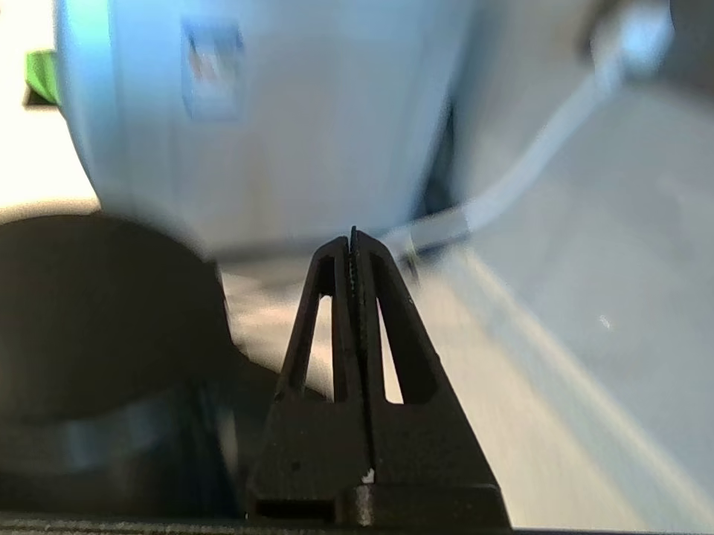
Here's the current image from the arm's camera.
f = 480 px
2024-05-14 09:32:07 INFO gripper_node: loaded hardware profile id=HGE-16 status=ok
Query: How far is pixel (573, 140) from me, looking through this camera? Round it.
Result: 40 cm.
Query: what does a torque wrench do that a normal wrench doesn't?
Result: It lets you tighten a fastener to a specific set torque.
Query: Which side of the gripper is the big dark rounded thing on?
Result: The dark rounded object is to the left of the gripper fingers.
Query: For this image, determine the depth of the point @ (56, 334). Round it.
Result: 16 cm.
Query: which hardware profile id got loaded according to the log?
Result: The loaded hardware profile id is HGE-16.
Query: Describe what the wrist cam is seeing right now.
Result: A black, tapered two-finger gripper is in sharp focus at the bottom centre with its tips together. Behind it everything is blurred: a large pale blue-white object at the top, a dark rounded object on the left, and a white tube or cable running up to the right. The surface underneath is pale, with a greyish area on the right.
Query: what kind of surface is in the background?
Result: A pale, blurry, light-coloured surface
